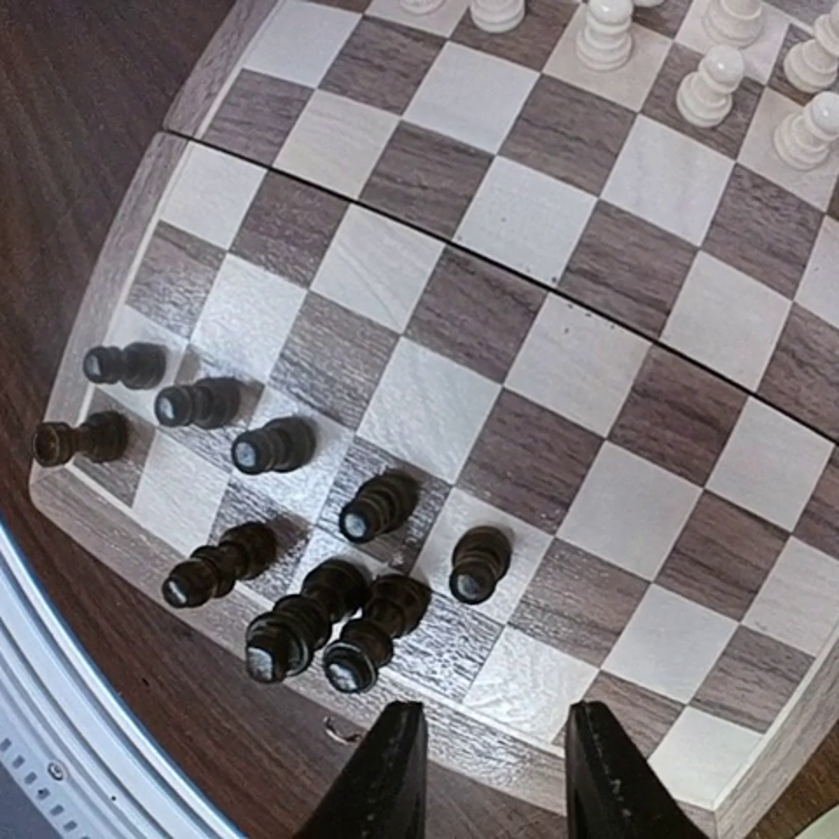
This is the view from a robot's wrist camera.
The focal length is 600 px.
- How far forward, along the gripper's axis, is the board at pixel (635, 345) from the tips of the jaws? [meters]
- around 0.085 meters
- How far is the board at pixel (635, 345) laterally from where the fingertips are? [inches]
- right: 1.5 inches
